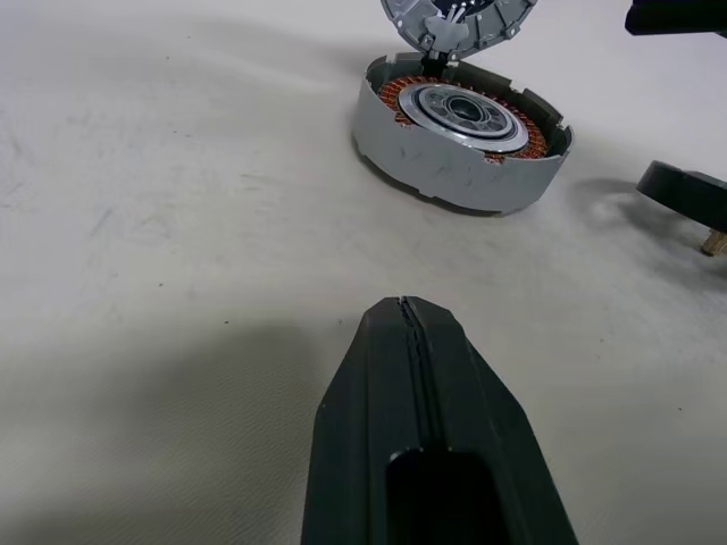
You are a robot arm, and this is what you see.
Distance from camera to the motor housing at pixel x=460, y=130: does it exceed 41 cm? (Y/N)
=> N
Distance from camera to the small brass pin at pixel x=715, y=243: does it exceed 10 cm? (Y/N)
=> Y
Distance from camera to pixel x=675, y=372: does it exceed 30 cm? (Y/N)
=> N
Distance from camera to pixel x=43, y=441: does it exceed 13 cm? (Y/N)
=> N
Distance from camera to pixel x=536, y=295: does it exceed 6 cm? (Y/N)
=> Y
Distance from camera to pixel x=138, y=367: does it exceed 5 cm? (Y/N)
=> Y
